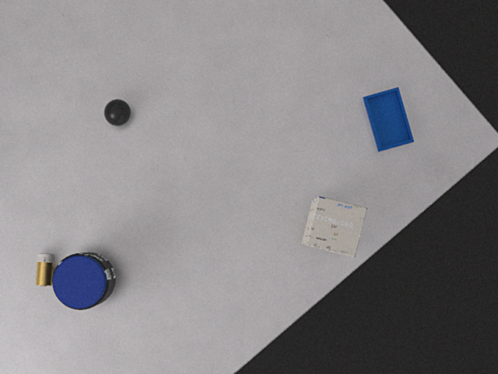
Could you work out the distance between the point at [478, 65] and the box at [334, 226]? Use m. Use a full sentence.
The actual distance between the point at [478, 65] and the box at [334, 226] is close to 1.09 m.
Is the point at [89, 262] out past 0.81 m from the camera?
Yes.
Would you say the tray at [388, 119] sits under 3.7 m away from the camera?
Yes.
The box at [334, 226] is how far from the camera? Use m. Use a full sentence.
The depth of the box at [334, 226] is 1.93 m.
In this photo, does the ball at [117, 112] lie less than 4 m from the point the shot was taken from?
Yes.
